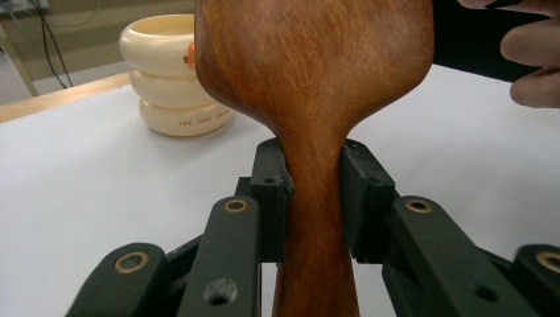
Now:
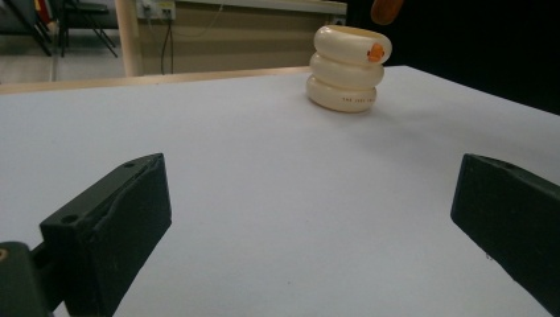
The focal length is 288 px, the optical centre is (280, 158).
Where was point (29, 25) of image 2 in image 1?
out of view
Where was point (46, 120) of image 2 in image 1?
out of view
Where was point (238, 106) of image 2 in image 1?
[34, 164]
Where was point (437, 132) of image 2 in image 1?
hidden
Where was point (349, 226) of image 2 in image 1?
out of view
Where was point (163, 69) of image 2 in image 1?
[54, 71]
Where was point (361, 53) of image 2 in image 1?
[177, 61]
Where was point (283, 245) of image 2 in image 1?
out of view
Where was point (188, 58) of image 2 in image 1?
[83, 52]
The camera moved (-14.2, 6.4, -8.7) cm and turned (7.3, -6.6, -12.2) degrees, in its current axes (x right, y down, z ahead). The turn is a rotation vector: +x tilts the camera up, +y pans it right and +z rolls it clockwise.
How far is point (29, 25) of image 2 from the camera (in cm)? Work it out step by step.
Match in image 1: out of view, so can't triangulate
Depth by eye ≈ 246.4 cm
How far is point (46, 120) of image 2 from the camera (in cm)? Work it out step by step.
Match in image 1: out of view, so can't triangulate
Depth by eye ≈ 28.4 cm
